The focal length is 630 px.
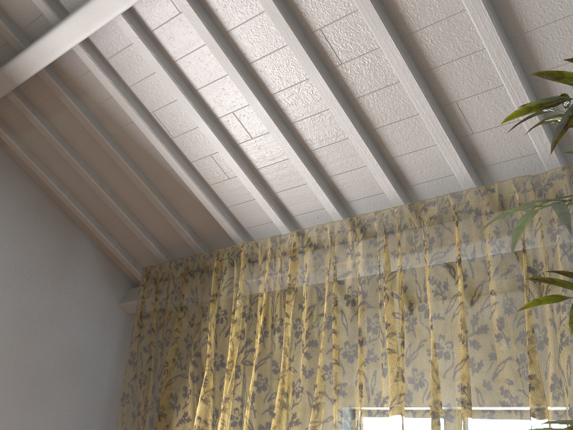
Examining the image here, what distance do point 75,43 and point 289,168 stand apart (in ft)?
4.56

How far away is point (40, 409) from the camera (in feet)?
15.1

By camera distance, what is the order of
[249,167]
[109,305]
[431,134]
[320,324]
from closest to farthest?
[431,134]
[249,167]
[109,305]
[320,324]

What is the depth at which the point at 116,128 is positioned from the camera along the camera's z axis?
4.14 metres

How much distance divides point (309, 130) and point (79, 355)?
276cm

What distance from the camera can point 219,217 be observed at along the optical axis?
4272 mm

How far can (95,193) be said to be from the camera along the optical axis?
4.76 m

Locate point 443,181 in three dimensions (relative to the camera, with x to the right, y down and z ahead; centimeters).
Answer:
(85, -18, 344)

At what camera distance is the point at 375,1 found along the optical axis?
2835 mm

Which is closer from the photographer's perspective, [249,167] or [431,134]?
[431,134]

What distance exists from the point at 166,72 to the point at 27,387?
8.57 ft

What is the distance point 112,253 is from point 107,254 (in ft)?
0.71

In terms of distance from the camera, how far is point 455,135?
3.20m

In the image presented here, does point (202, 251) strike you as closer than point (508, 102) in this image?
No

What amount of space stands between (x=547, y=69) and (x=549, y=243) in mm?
7553

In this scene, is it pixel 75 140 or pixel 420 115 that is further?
pixel 75 140

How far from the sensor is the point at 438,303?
11.5m

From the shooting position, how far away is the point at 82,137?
14.2ft

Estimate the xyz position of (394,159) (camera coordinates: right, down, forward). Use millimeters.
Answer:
(592, -302, 3457)

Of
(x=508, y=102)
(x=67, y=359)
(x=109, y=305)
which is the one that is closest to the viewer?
(x=508, y=102)

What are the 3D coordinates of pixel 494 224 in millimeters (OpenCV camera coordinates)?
(3514, 157, 10694)

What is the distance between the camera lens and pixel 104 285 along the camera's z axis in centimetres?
523

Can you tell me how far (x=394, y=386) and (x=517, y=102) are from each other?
52.5 feet
